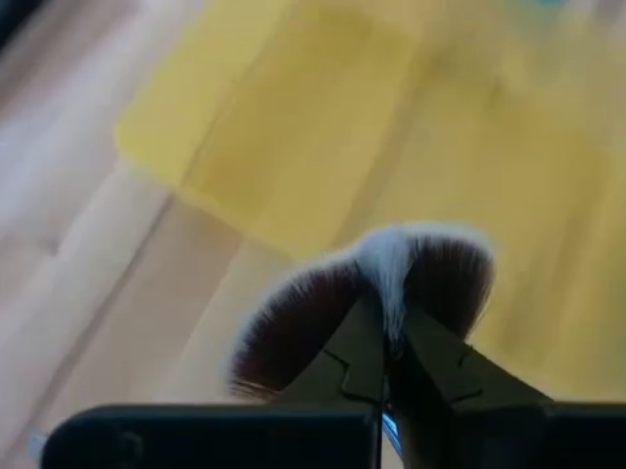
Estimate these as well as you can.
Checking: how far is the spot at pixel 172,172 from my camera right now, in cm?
That's 25.3 centimeters.
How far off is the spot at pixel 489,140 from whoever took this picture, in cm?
That's 26.4 centimeters.
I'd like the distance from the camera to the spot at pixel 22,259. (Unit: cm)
That's 23.9 centimeters.
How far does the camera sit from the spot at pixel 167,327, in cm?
Close to 23.2 centimeters.
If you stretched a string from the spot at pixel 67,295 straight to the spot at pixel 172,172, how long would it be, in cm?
I'd say 8.7 centimeters.
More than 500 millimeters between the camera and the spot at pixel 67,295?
no
